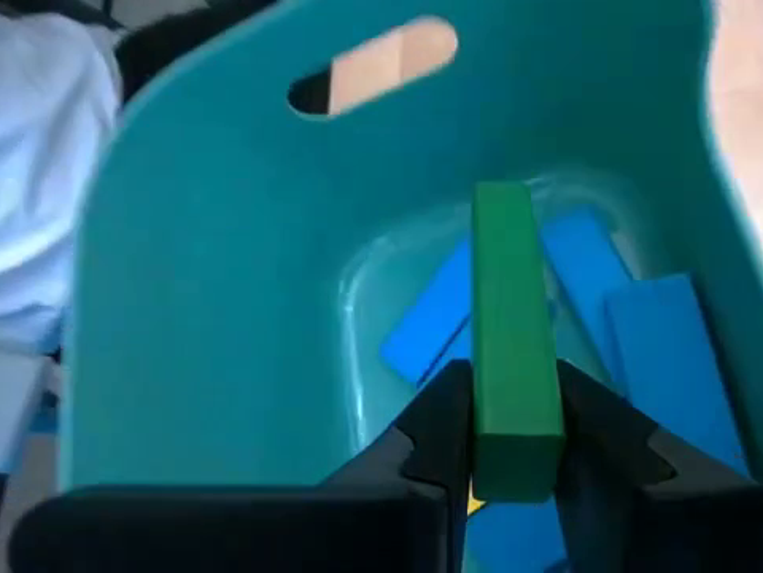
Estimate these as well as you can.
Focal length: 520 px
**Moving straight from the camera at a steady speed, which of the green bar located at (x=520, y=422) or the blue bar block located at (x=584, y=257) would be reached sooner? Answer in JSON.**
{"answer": "the green bar"}

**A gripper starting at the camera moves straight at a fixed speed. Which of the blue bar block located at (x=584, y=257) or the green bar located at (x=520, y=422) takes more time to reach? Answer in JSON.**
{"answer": "the blue bar block"}

